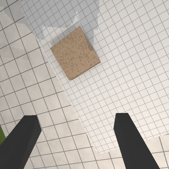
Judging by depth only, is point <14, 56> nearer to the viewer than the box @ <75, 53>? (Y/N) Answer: N.
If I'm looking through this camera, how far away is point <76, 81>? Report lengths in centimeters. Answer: 28.1 centimeters.
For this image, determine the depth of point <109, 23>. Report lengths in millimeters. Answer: 239 millimeters.
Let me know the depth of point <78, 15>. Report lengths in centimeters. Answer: 25.4 centimeters.
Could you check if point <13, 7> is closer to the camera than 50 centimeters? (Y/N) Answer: Y.
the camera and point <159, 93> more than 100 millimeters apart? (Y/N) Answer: Y.
